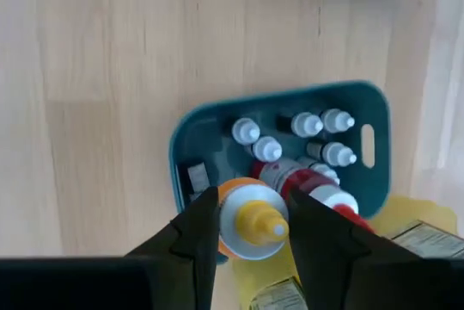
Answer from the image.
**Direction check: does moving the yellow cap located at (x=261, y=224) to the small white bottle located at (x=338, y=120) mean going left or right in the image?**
Right.

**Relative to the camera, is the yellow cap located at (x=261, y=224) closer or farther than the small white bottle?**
Closer.

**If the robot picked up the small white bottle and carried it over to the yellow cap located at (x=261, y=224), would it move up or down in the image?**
Down.

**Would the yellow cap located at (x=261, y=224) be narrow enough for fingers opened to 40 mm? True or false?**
True.

